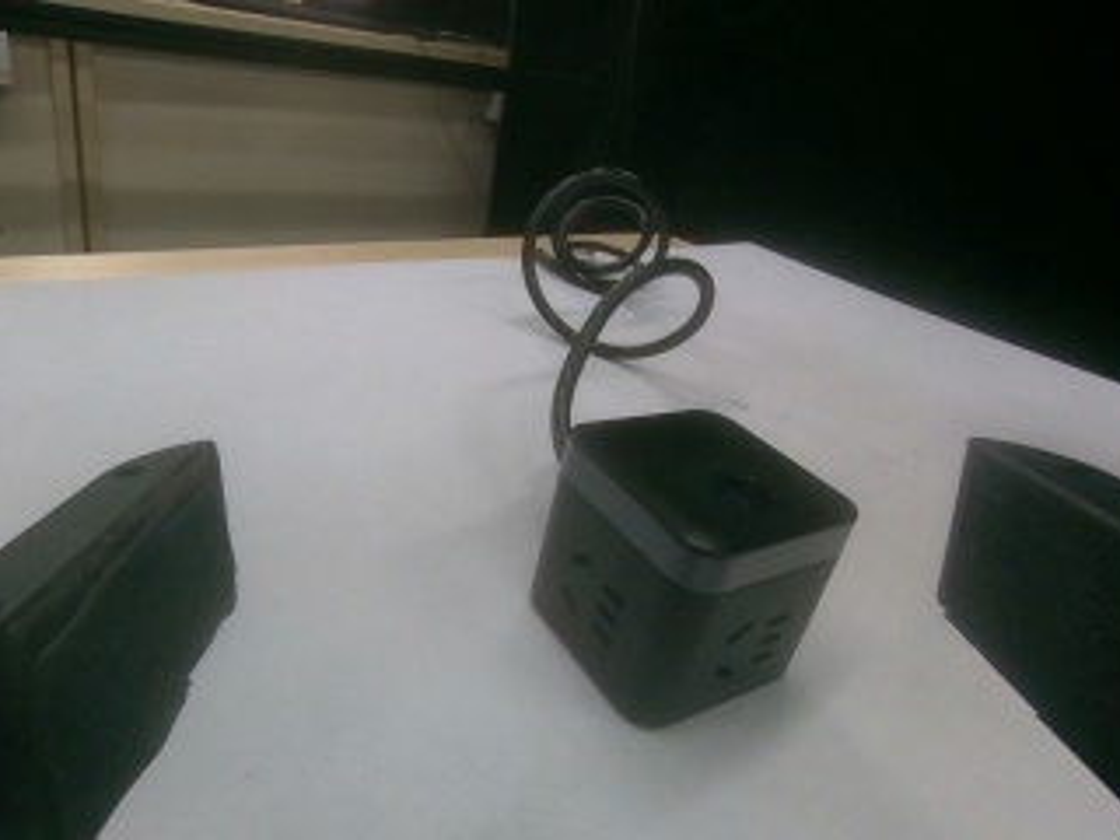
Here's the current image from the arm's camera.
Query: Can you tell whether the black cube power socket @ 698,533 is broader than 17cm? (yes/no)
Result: No.
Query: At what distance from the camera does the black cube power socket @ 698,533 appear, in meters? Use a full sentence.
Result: The black cube power socket @ 698,533 has a depth from the camera of 0.168m.
